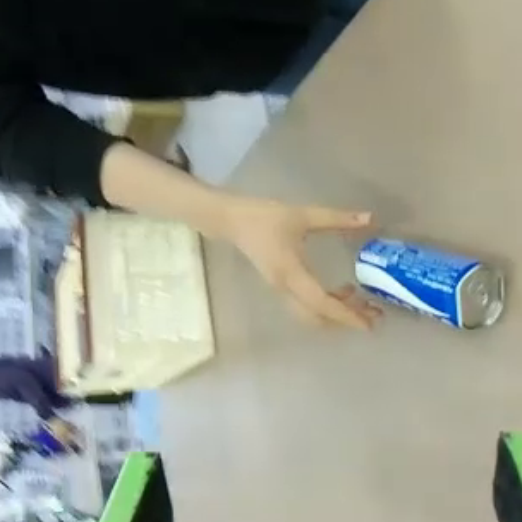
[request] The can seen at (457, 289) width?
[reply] 5 centimeters
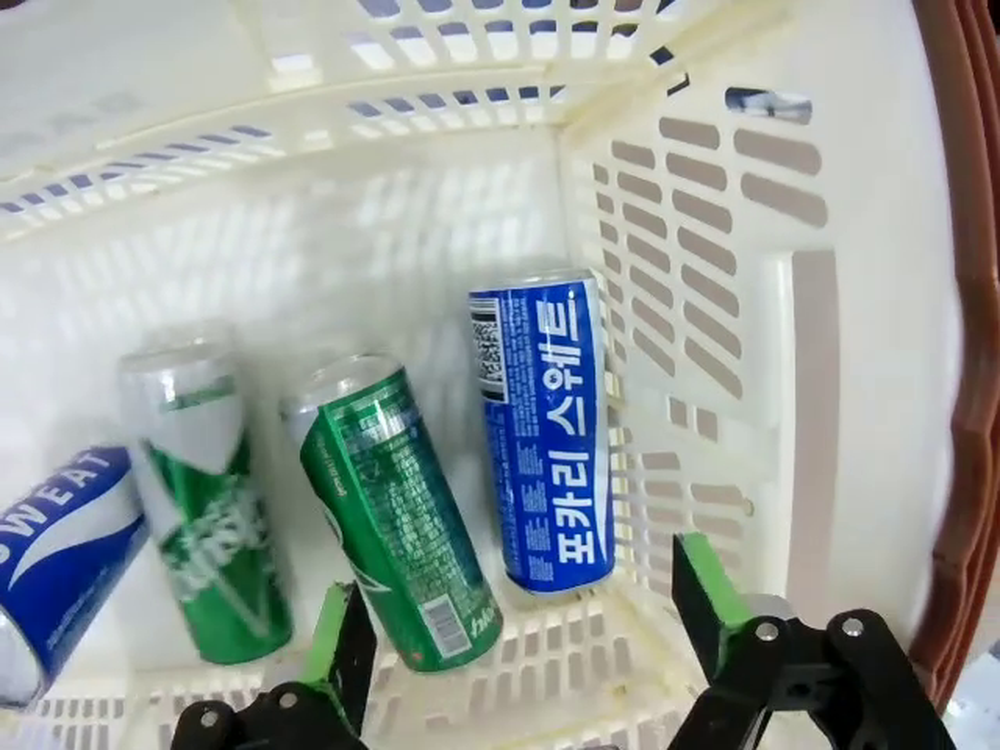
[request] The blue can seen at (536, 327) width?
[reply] 5 centimeters
